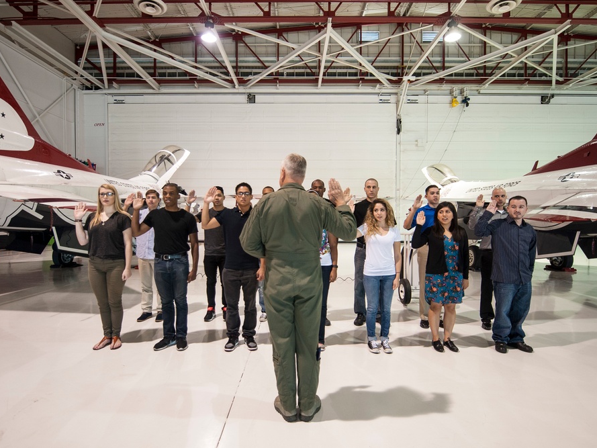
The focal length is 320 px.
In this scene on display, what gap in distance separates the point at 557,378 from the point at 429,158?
12.8 meters

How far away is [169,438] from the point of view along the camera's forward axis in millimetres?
2069

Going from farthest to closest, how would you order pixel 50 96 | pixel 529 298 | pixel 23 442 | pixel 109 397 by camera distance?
pixel 50 96 → pixel 529 298 → pixel 109 397 → pixel 23 442

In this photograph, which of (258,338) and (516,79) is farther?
(516,79)

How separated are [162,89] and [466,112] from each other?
13.6m

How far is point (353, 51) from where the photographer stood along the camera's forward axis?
1076 cm

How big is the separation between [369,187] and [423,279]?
1.55 meters

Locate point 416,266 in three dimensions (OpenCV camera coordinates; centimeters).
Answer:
(204, 74, 560)

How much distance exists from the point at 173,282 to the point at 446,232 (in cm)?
309

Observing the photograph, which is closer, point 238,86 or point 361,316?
point 361,316

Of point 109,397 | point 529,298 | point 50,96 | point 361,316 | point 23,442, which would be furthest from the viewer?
point 50,96

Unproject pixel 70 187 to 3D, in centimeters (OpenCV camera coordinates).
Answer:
(-485, -77, 659)

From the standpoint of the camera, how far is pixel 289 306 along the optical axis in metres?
2.18

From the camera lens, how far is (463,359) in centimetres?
339

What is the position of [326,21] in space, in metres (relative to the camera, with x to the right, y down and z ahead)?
(0.86, -6.28, 9.91)

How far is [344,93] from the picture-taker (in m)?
14.5

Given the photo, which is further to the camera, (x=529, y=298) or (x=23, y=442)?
(x=529, y=298)

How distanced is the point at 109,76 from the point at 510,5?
14716 millimetres

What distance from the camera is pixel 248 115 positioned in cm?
1434

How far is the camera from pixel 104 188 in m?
3.45

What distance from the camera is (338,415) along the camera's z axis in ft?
7.73

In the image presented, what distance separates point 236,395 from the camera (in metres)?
2.60

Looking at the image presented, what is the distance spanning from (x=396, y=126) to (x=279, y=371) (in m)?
14.2
